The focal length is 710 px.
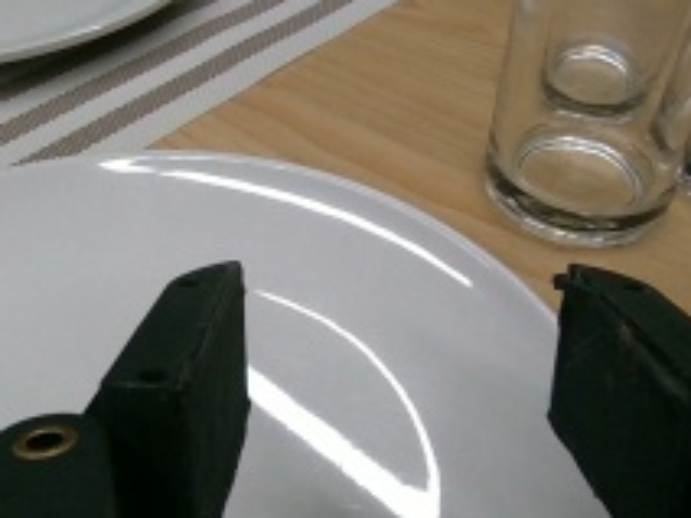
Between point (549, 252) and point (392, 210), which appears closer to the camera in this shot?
point (392, 210)

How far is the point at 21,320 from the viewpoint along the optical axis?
0.171 metres

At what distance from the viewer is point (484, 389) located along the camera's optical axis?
0.153 m

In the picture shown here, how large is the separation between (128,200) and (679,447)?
15.1cm

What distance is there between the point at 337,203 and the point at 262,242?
22 millimetres

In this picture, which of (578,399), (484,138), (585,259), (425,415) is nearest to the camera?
(578,399)

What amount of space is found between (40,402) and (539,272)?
0.135m

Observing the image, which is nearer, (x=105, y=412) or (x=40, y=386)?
(x=105, y=412)

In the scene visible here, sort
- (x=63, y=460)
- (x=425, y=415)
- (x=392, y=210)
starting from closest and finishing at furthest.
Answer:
(x=63, y=460) < (x=425, y=415) < (x=392, y=210)

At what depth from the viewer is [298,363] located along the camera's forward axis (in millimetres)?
166

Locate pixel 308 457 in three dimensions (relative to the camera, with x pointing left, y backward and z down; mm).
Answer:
(8, -149, 43)

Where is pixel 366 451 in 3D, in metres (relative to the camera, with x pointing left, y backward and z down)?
(-0.005, -0.150, 0.041)

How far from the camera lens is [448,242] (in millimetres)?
172

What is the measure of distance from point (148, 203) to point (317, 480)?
87 millimetres

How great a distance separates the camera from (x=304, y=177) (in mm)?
188

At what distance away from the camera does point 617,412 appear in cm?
8.6

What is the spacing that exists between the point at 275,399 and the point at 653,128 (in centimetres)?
11.5

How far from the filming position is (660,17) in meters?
0.159

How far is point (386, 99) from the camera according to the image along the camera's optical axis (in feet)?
0.871

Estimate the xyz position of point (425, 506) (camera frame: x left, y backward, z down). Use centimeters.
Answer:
(-1.6, -14.1, 5.0)

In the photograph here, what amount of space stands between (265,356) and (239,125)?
10.8 centimetres

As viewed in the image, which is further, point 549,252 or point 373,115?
point 373,115

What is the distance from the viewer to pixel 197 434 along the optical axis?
0.248 ft
